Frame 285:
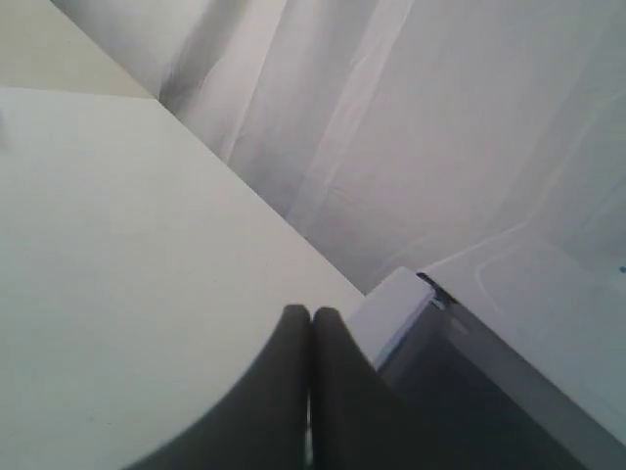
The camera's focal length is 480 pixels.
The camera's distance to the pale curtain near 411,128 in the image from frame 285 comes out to 76 cm.
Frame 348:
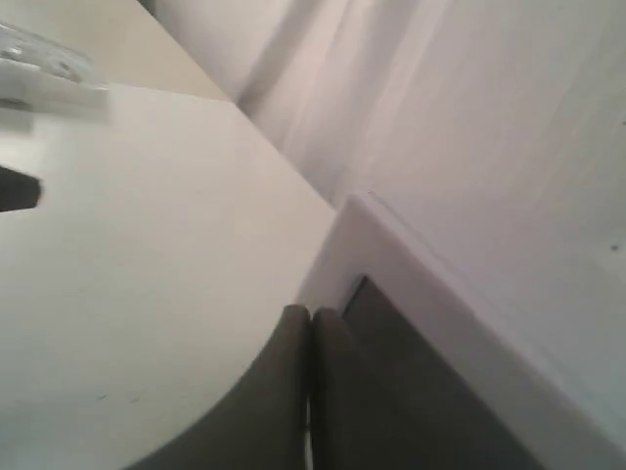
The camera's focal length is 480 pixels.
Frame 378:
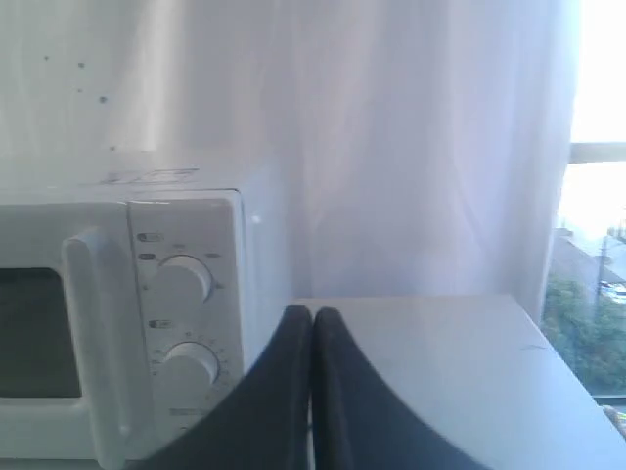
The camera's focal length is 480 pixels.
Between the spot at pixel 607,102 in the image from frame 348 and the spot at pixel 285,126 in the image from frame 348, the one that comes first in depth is the spot at pixel 607,102 in the image from frame 348.
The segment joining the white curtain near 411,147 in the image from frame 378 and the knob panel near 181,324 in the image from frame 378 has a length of 50 cm.
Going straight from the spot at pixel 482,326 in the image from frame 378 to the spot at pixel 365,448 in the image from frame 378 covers 69 cm.
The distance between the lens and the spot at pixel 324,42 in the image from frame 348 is 100 cm.
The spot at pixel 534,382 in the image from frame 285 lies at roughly 29 cm from the camera.
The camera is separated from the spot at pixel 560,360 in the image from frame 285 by 32 cm.
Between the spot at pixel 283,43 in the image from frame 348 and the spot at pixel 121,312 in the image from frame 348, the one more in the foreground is the spot at pixel 121,312 in the image from frame 348.
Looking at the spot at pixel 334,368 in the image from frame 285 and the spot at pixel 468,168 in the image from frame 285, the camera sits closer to the spot at pixel 334,368 in the image from frame 285.
